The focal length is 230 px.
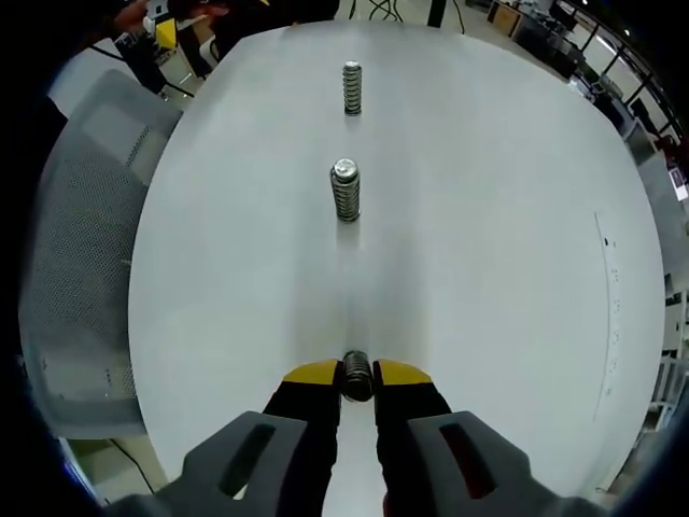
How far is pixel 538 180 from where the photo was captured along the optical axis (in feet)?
0.577

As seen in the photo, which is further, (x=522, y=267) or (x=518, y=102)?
(x=518, y=102)

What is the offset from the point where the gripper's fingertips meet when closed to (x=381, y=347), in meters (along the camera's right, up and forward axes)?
(0.015, 0.005, 0.021)

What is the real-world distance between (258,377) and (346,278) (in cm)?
9.8

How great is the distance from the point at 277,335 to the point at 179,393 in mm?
125

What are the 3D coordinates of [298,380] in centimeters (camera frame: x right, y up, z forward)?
(-2.3, -5.0, 8.6)

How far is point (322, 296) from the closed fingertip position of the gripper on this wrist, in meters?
0.054

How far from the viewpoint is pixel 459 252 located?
0.523 ft

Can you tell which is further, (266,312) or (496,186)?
(496,186)

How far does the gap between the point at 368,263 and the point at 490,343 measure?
11.4cm

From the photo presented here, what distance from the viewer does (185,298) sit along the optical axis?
153 mm

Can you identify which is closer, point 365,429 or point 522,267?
point 365,429

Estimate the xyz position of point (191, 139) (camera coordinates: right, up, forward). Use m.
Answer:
(-0.194, 0.148, 0.190)

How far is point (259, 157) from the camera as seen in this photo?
0.178 metres

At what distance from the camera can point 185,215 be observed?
168 mm

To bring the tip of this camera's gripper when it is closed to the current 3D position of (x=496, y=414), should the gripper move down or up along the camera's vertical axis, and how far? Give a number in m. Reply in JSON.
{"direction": "down", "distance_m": 0.065}

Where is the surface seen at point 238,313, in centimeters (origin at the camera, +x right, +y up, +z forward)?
(-8.6, -3.8, 15.1)

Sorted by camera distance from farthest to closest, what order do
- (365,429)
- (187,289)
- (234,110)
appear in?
(234,110) > (187,289) > (365,429)

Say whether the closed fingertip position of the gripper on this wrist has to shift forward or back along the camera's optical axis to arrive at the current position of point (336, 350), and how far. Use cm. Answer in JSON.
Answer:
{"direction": "forward", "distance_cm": 2.1}

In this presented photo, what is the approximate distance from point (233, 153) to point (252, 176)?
4.3cm

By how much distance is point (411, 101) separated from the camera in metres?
0.194

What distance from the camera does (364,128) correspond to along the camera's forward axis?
18.4 centimetres

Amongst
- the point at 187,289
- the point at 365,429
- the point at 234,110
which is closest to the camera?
the point at 365,429

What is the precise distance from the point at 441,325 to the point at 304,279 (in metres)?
0.103

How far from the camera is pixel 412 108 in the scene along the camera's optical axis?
0.627 feet

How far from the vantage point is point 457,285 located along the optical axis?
0.507ft

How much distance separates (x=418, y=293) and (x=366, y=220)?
0.211 feet
